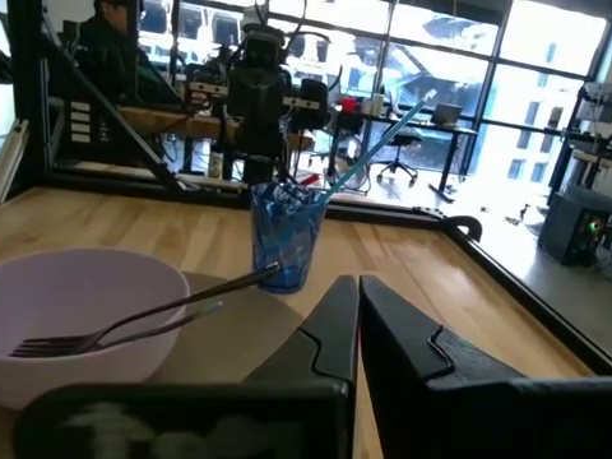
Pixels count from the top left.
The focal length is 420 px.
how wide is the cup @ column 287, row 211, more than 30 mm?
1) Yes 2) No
1
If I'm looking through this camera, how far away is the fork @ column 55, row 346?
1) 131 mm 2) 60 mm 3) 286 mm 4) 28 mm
3
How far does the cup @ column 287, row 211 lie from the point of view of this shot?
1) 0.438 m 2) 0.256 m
1
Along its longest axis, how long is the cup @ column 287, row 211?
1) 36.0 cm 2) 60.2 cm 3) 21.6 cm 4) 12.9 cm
4
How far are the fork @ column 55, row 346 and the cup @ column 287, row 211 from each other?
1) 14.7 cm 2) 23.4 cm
2
